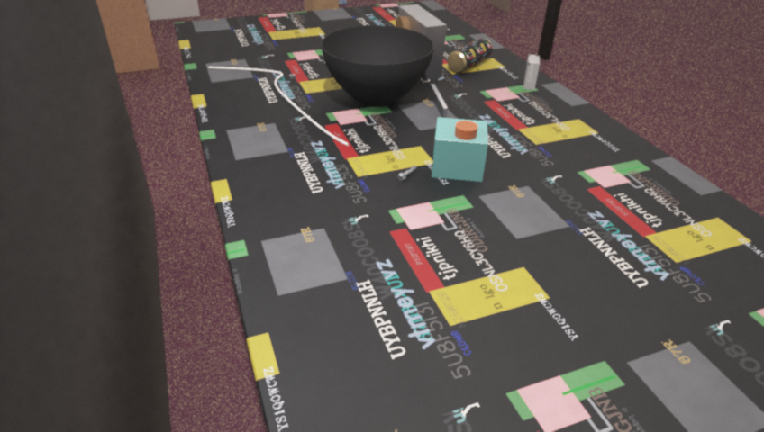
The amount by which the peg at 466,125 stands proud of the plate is 0.017 m.
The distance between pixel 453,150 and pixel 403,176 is 0.096 m.
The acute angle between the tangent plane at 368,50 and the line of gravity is 27 degrees.
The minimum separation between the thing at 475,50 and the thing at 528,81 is 0.120 m.
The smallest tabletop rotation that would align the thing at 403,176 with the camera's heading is 35 degrees.
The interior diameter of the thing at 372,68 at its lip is 0.228 m.
